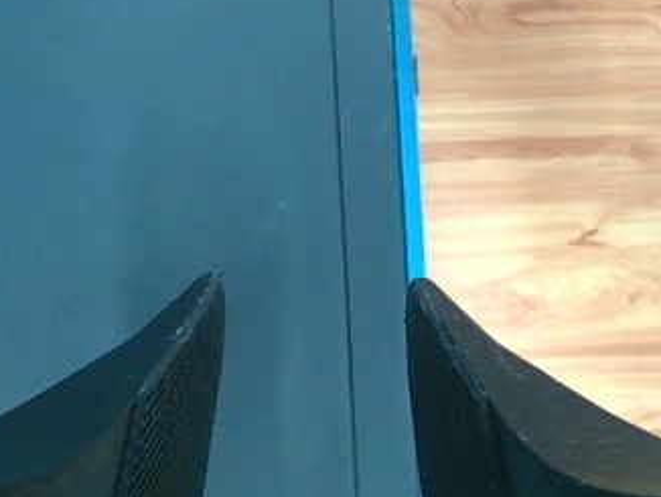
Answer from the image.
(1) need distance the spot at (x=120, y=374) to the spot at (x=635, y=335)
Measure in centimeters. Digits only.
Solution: 51
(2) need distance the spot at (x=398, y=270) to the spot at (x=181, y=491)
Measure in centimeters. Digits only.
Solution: 10
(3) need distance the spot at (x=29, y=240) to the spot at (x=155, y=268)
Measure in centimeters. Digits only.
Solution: 3
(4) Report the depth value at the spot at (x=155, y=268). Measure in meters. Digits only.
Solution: 0.19
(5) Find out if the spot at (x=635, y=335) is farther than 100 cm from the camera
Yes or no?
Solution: No
